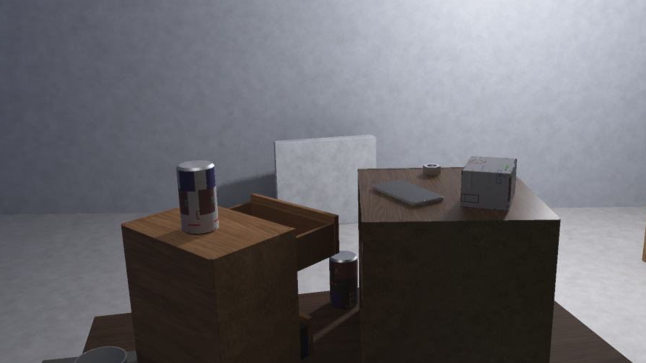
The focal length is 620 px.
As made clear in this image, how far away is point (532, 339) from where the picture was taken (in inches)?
41.37

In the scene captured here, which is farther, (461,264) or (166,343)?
(166,343)

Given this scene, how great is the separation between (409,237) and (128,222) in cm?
53.3

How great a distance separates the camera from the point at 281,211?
1.308 m

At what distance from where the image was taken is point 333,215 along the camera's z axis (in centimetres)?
121.9

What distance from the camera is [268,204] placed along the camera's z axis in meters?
1.345

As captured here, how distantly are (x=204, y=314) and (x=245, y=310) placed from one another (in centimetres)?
6.9

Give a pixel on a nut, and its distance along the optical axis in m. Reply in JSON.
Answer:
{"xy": [431, 169], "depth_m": 1.274}

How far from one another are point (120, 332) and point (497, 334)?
0.806 meters

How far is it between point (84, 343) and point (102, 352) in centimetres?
166.1

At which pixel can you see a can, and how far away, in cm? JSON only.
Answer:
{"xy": [344, 279], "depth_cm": 141.5}

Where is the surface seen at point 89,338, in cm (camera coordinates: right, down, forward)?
(-50.2, 33.9, 133.9)

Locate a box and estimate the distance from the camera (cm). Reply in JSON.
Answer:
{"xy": [488, 183], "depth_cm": 104.2}

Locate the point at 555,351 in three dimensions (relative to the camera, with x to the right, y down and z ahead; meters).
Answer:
(0.463, 0.339, 1.238)

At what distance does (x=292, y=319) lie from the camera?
1.150 meters

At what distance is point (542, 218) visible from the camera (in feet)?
3.274

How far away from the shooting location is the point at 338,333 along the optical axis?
1331 millimetres

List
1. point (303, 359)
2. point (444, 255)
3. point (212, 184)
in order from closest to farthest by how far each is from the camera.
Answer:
point (444, 255), point (212, 184), point (303, 359)

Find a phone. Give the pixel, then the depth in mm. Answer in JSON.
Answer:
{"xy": [408, 193], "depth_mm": 1128}

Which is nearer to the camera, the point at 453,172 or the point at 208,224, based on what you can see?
the point at 208,224

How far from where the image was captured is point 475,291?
103.1 cm
